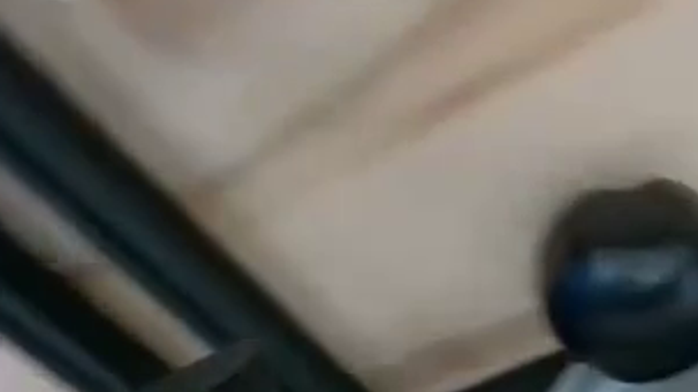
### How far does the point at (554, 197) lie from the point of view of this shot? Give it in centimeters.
24.5 cm

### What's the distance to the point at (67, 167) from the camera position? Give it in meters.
0.252 m

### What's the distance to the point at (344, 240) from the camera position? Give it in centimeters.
27.3 cm

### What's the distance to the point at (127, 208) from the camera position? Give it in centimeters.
25.9 cm

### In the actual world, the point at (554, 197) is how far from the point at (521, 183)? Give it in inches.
0.5 in

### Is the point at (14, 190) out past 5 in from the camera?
yep

